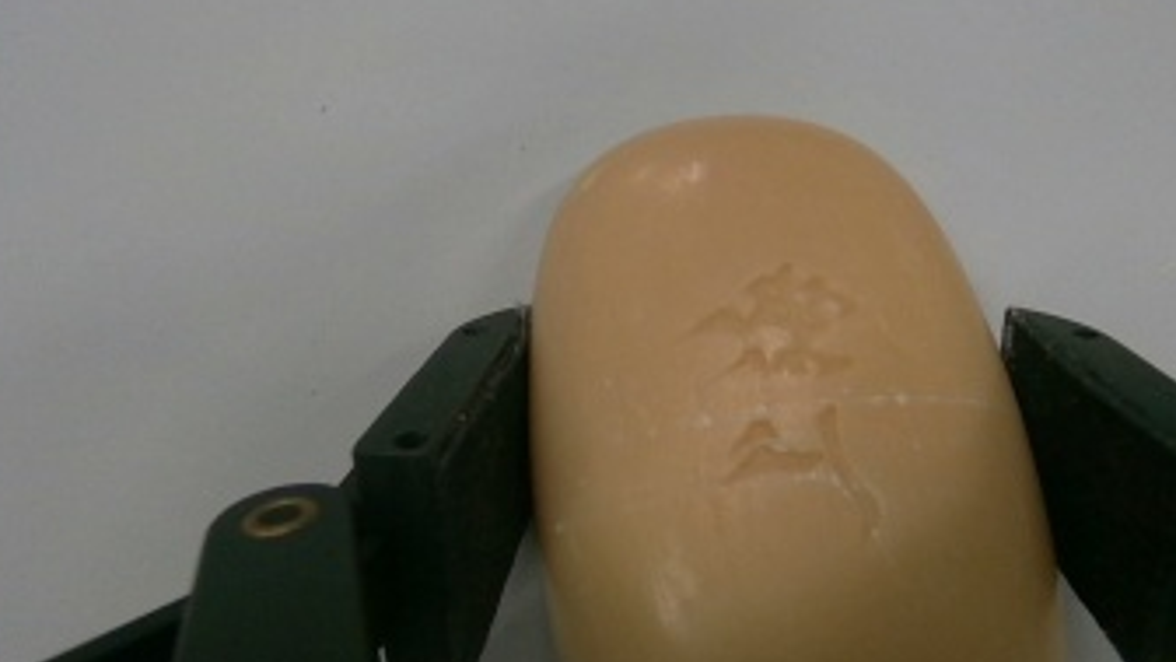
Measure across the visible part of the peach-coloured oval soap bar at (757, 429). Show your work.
Physical size ~ 5.2 cm
Edge pixels: (533, 429), (1020, 429)
Size in the image = 1020 - 533 = 487 px
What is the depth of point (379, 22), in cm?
13.7
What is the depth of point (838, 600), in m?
0.068
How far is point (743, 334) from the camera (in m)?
0.079
